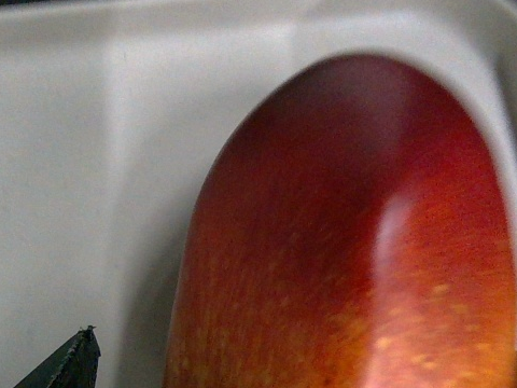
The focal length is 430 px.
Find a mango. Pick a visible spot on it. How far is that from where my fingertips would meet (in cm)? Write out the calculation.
Where the fingertips would meet: pixel (269, 339), depth ≈ 10.0 cm
Mango: pixel (341, 296), depth ≈ 5.8 cm
Ahead = object depth - fingertip depth = 5.8 - 10.0 = -4.2 cm
Right of the fingertips ≈ 0.6 cm
Down from the fingertips ≈ -1.5 cm
Distance = sqrt(ahead^2 + right^2 + down^2) = sqrt((-4.2)^2 + 0.6^2 + (-1.5)^2) = 4.5 cm
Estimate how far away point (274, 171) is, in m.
0.067
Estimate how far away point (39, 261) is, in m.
0.115
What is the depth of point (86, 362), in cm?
9.2
